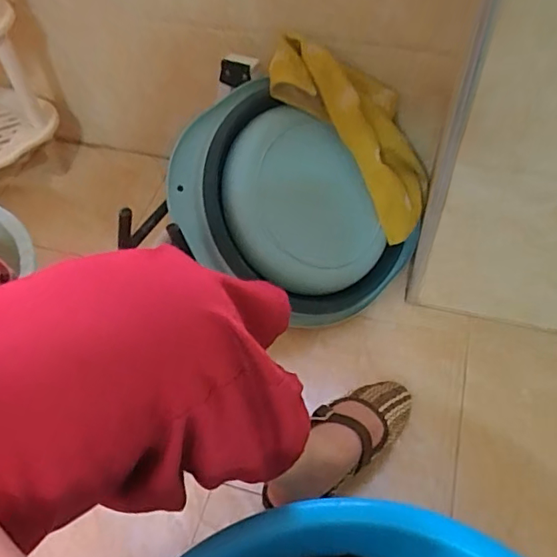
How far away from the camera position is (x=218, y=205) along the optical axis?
733 mm

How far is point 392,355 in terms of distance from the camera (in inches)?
30.68

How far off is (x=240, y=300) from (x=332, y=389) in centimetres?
42.5

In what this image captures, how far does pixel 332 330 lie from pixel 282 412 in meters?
0.432

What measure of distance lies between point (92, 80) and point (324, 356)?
0.665m

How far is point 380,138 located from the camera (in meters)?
0.767

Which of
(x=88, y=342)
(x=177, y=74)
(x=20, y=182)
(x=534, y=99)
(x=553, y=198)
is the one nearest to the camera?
(x=88, y=342)

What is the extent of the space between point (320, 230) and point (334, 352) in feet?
0.609

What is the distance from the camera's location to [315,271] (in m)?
0.756

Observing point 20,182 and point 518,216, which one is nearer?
point 518,216

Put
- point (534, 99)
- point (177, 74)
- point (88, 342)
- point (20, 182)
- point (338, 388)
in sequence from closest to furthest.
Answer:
point (88, 342), point (534, 99), point (338, 388), point (177, 74), point (20, 182)

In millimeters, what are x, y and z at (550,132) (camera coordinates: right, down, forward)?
(288, -155, 555)

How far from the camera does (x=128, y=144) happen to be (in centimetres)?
106.6

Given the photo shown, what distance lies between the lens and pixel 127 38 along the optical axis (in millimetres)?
897

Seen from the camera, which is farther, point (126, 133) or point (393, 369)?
point (126, 133)

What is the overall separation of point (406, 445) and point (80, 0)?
2.788 feet

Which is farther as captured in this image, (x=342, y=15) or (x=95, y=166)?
(x=95, y=166)

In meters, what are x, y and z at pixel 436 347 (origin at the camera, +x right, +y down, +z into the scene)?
(0.236, 0.103, 0.781)

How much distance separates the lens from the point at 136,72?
0.942 m

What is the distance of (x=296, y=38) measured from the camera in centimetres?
71.7

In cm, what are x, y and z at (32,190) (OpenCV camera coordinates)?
(-48.1, -17.3, 102.8)

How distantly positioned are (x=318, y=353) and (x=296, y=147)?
30.2cm

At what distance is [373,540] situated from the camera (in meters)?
0.505
